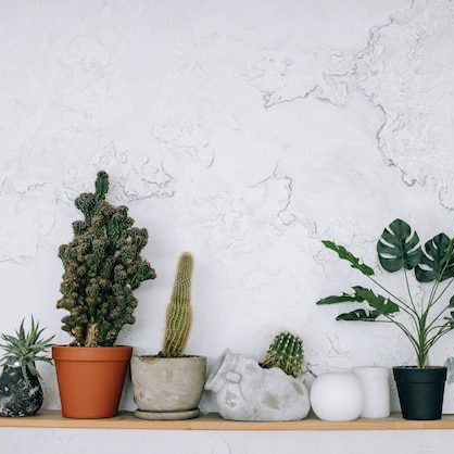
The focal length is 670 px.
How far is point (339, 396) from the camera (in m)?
1.532
